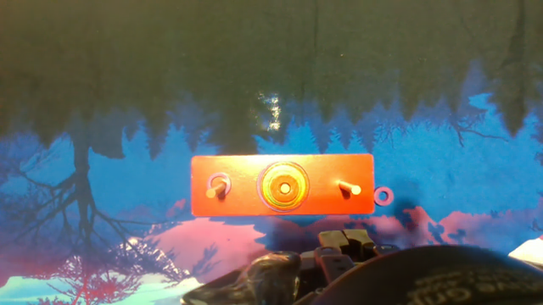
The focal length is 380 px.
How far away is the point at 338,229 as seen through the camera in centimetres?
38.6

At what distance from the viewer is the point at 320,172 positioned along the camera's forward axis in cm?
37.7

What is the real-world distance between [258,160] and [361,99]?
0.12 metres

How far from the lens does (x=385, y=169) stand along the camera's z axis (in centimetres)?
38.7

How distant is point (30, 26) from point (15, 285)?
25.8 cm

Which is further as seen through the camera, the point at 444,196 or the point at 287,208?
the point at 444,196

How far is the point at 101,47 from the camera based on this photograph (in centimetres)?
38.4

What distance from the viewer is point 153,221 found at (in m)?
0.38

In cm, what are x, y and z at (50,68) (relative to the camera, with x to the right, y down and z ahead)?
(-22.5, -8.6, 38.3)

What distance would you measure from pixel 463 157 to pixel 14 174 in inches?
17.61

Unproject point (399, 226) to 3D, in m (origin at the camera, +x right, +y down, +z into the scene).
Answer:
(0.122, 0.072, 0.386)

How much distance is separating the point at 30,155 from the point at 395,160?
1.193 ft

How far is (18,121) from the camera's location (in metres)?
0.38

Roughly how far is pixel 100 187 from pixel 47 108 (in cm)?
9.4

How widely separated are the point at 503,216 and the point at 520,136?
8.2 centimetres

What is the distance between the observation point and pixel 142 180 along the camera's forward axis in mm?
383

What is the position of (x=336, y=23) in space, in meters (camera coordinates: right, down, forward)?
(0.060, -0.133, 0.388)

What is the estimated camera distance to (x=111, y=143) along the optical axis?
0.38 m

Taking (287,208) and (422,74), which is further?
(422,74)

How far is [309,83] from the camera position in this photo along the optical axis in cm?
38.7
